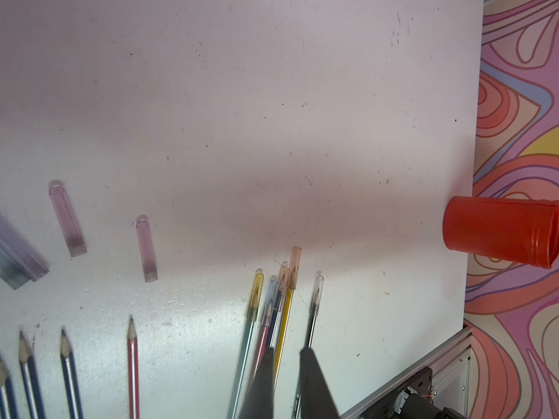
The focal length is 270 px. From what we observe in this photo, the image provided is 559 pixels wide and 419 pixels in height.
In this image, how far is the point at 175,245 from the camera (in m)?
0.24

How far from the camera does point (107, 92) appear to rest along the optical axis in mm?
205

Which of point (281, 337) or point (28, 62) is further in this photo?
point (281, 337)

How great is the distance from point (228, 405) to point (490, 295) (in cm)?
62.7

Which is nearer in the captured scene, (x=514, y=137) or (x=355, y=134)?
(x=355, y=134)

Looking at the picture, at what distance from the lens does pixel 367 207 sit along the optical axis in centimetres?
38.1

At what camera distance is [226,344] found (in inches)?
10.68

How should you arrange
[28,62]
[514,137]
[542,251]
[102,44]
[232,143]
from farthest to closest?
[514,137], [542,251], [232,143], [102,44], [28,62]

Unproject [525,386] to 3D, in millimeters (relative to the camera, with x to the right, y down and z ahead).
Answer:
(527, 355, 547)

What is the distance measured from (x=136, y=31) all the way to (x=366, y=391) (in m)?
0.51

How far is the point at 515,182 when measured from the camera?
555 millimetres

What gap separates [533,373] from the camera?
0.54m

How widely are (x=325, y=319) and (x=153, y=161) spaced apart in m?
0.27

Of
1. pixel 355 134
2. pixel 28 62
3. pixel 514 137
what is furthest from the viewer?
pixel 514 137

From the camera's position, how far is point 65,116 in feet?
0.63

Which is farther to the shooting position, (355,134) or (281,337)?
(355,134)

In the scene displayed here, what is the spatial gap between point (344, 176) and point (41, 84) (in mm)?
301

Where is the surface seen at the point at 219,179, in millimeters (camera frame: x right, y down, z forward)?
(-57, -27, 257)

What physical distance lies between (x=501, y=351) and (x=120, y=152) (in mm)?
802

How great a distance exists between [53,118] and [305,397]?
228 millimetres

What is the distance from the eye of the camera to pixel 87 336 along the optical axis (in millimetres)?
207

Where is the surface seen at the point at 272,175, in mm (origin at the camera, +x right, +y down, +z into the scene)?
(-7, -34, 290)

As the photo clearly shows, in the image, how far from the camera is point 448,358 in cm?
56.5
